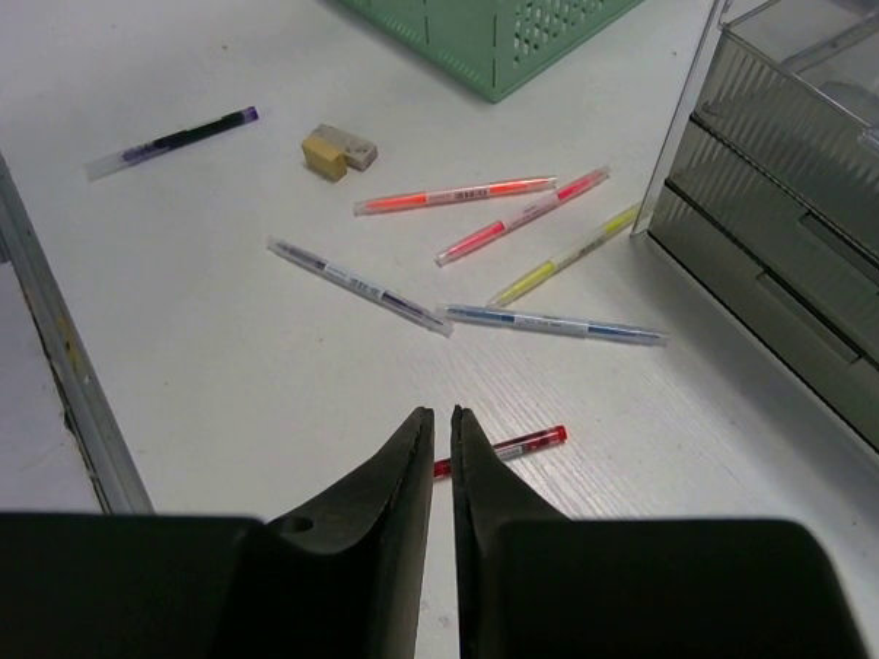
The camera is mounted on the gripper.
L/R offset to the orange pen at <526, 185> from the tips? Answer in cm. Tell me briefly.
=> Roughly 4.9 centimeters right.
In 3D, how far are the fingertips from the red pen at <548, 203>? Answer in cm. Answer in a sentence.
=> Distance is 30.7 centimeters.
Need the left-right offset of the purple pen at <172, 142> wrt the fingertips. Answer in cm. Tell me briefly.
=> Something like 23.8 centimeters left.
Give the straight-line distance between the blue pen at <455, 312> and the tool tip. Answer in cm. Tell me briefly.
=> Around 23.8 centimeters, I'd say.
